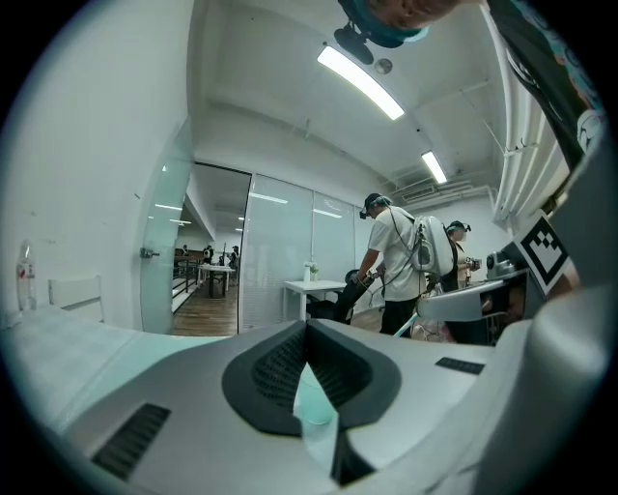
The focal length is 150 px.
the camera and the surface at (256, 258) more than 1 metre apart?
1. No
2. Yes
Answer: 2.
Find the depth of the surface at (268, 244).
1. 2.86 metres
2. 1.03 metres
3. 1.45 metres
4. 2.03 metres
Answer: 4.
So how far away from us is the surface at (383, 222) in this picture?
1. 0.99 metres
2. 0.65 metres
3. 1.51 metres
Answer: 1.
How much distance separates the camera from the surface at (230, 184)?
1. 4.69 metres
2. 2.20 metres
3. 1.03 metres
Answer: 2.
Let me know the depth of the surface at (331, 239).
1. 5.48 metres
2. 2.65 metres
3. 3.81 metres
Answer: 2.
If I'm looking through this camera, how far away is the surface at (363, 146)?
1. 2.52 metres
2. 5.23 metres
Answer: 1.
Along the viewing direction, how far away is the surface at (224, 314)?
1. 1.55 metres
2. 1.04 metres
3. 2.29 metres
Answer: 3.
